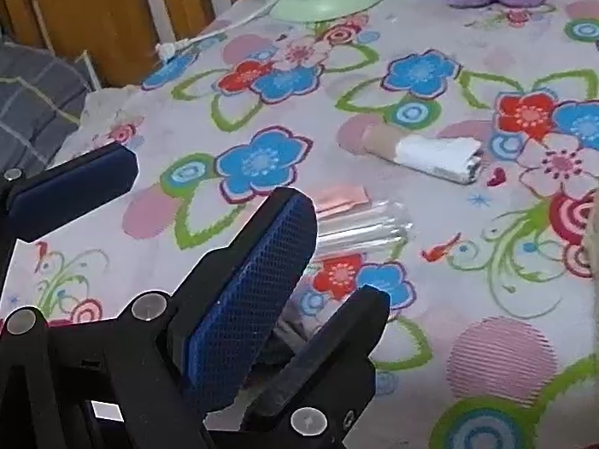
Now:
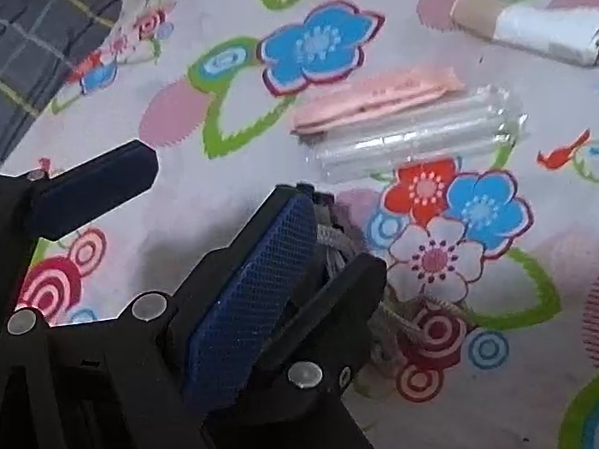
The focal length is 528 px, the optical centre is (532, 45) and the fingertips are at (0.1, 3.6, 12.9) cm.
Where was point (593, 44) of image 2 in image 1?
[466, 168]
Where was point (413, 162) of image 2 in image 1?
[332, 255]
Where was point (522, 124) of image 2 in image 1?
[409, 229]
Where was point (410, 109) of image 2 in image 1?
[330, 217]
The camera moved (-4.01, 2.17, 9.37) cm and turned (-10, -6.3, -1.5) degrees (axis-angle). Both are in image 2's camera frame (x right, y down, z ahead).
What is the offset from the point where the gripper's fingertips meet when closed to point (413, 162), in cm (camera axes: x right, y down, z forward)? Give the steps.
In image 1: (332, 255)
Lens distortion: too large to triangulate
Depth ≈ 24.2 cm
Right of the camera ≈ -5.7 cm
Down from the camera ≈ 5.5 cm
From the fingertips = (right, down, depth) - fingertips = (-5.7, 5.5, 24.2) - (0.1, 3.6, 12.9) = (-5.8, 1.9, 11.3) cm
If I closed now, would that point be between the fingertips? no
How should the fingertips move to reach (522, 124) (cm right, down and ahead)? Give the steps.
In image 1: (409, 229)
Lens distortion: too large to triangulate
Depth ≈ 26.3 cm
Right of the camera = (x - centre x) × depth / focal length = (522 - 532) × 26.3 / 528 = -0.5 cm
Down from the camera = (y - centre y) × depth / focal length = (124 - 45) × 26.3 / 528 = 3.9 cm
From the fingertips = (right, down, depth) - fingertips = (-0.5, 3.9, 26.3) - (0.1, 3.6, 12.9) = (-0.6, 0.3, 13.4) cm
If I closed now, would that point be between the fingertips? no
